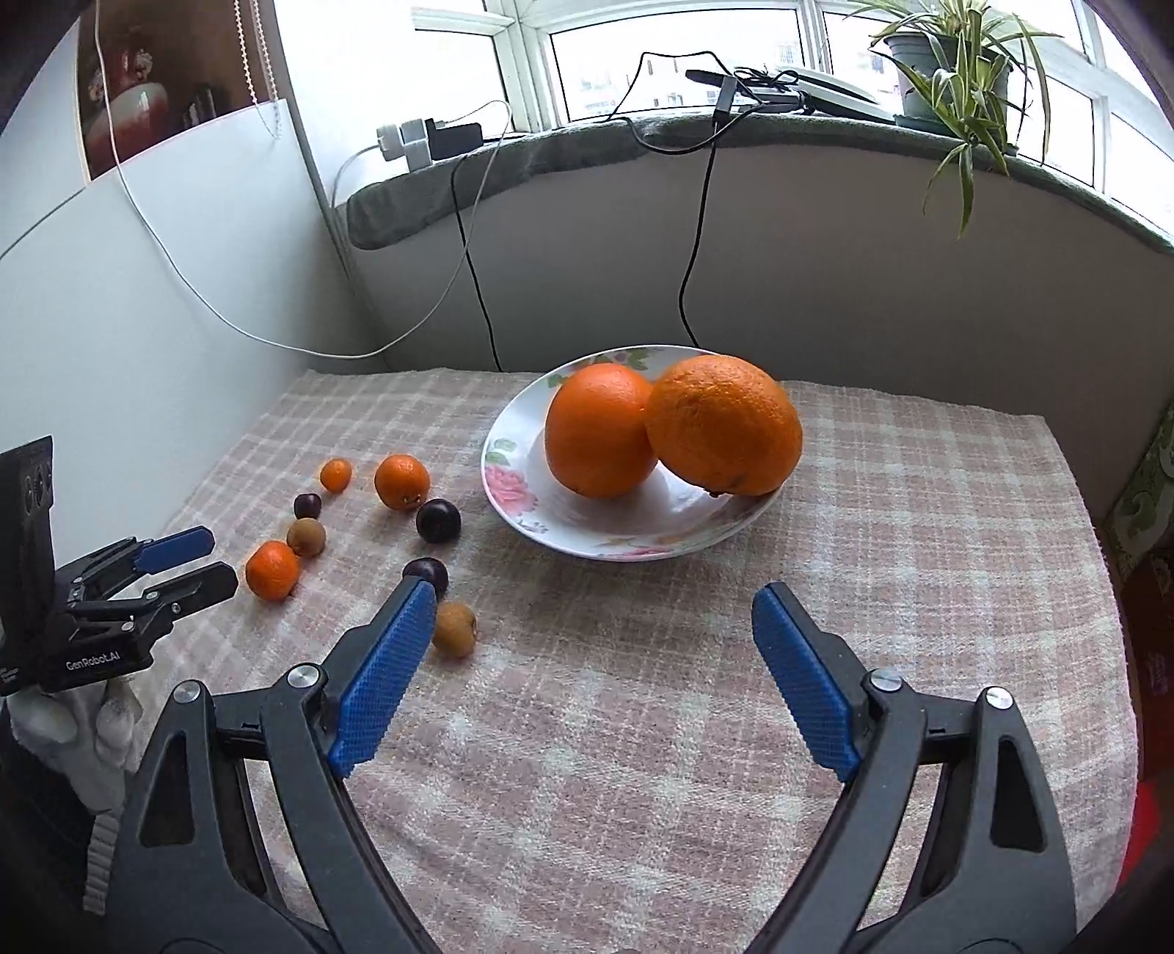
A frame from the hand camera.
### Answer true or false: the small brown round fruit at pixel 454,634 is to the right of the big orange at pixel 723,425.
false

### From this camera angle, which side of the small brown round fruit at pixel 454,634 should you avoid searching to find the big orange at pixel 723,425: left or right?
left

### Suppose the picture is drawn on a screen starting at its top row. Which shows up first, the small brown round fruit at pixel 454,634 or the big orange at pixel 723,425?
the big orange

